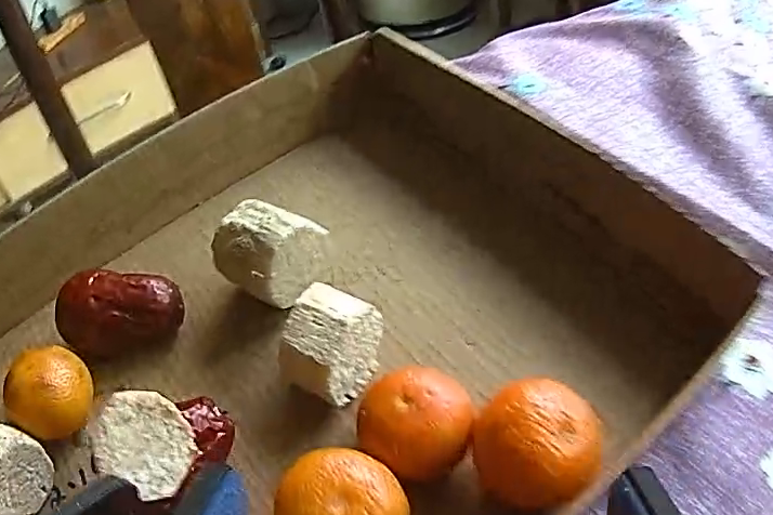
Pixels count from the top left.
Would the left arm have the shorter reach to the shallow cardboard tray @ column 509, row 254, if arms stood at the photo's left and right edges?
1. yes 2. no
2. no
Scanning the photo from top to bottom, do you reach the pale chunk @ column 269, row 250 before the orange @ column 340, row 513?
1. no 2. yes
2. yes
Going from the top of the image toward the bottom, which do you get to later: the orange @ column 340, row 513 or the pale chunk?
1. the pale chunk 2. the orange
2. the orange
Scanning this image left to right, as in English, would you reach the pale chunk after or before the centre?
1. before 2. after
1. before
